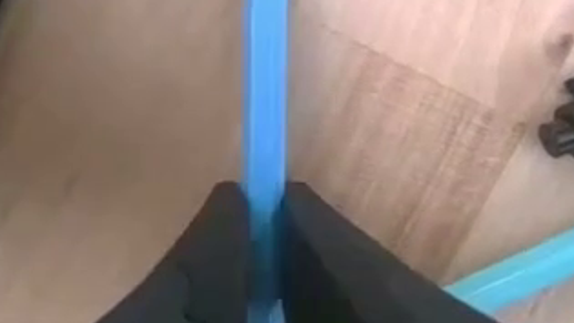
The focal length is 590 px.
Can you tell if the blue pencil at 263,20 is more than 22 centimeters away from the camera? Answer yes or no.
No.
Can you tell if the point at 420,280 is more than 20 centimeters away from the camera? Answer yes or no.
No.
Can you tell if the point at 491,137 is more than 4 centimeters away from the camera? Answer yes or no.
Yes.
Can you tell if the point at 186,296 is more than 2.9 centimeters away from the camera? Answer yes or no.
Yes.
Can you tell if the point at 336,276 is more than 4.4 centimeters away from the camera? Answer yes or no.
Yes.
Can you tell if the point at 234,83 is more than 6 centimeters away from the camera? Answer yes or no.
Yes.
